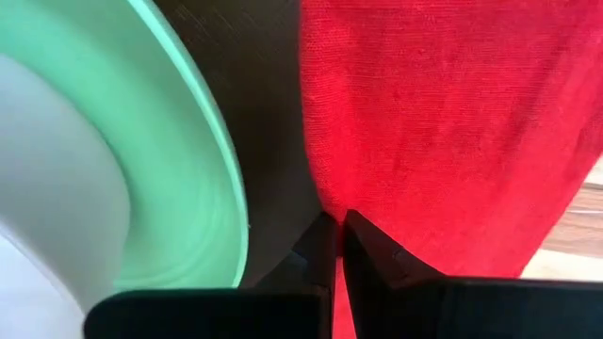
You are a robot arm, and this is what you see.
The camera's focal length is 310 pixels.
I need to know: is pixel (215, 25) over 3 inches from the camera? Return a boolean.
true
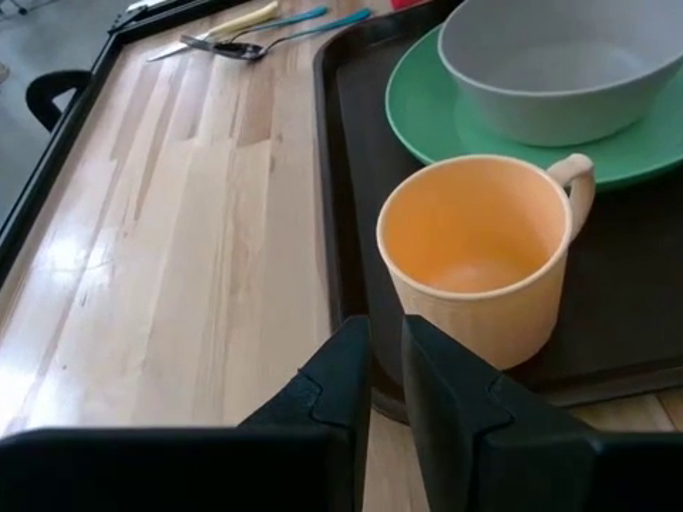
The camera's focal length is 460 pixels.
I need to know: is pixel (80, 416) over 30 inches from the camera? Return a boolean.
false
